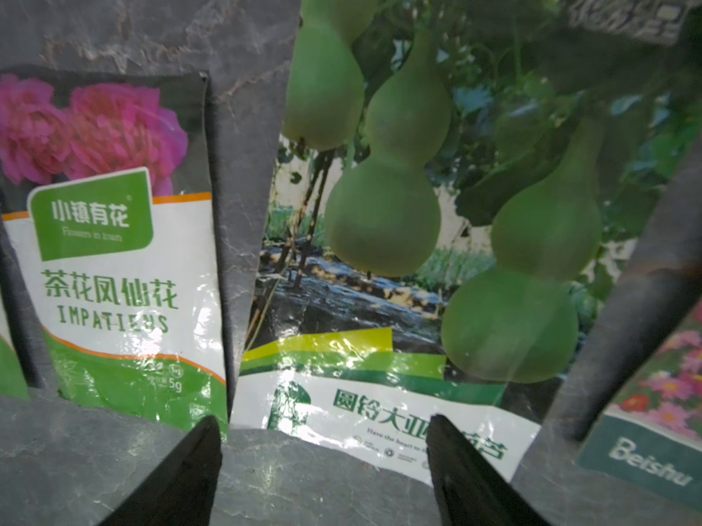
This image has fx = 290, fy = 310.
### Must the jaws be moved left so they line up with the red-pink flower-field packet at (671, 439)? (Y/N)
N

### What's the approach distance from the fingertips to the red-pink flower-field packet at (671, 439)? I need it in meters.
0.006 meters

